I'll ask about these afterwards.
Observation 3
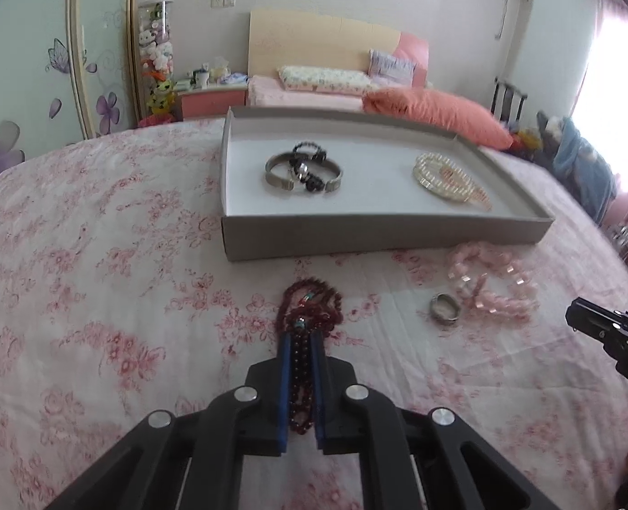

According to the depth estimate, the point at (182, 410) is 10.0 cm from the camera.
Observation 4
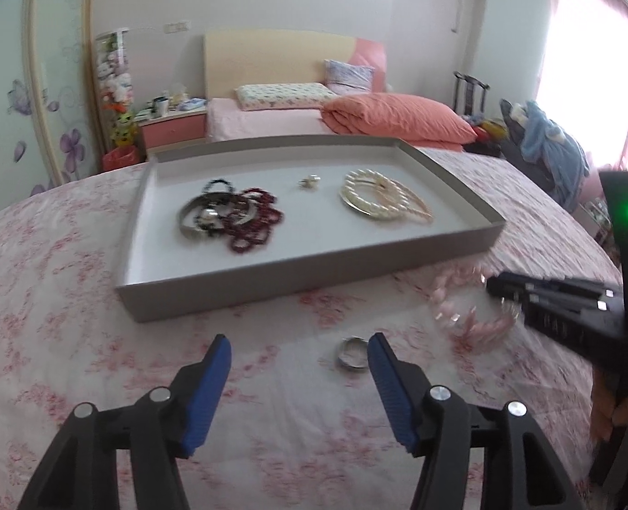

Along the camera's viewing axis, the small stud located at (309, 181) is 28.2 cm out.
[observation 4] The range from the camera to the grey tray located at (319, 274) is 17.3 cm.
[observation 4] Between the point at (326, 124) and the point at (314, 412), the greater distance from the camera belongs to the point at (326, 124).
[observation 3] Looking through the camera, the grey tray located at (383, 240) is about 17.8 cm away.
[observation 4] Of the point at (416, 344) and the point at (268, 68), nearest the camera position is the point at (416, 344).
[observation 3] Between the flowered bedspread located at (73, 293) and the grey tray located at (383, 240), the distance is 20.6 cm.
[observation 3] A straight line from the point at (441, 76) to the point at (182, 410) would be 293.3 cm long.
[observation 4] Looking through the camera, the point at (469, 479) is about 9.6 cm away.
